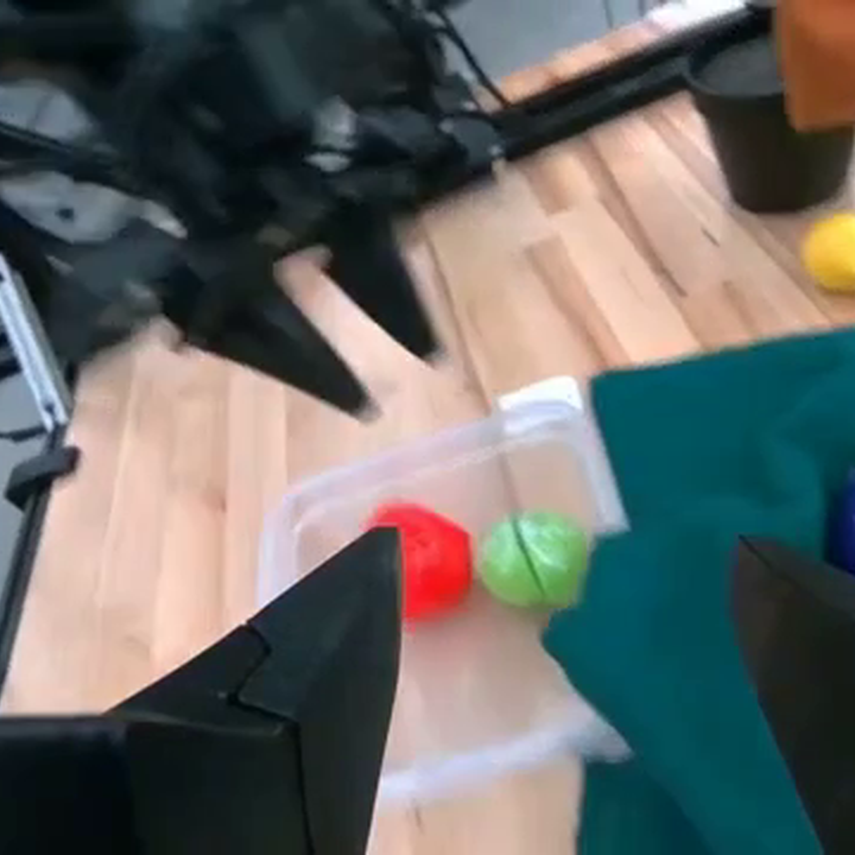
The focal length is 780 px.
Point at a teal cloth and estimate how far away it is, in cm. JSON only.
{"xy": [742, 426], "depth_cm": 41.6}
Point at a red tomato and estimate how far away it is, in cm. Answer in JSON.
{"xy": [435, 542], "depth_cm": 37.6}
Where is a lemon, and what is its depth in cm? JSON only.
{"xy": [841, 245], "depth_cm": 44.1}
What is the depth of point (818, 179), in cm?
50.3
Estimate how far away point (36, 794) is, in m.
0.037
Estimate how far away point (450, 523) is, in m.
0.391
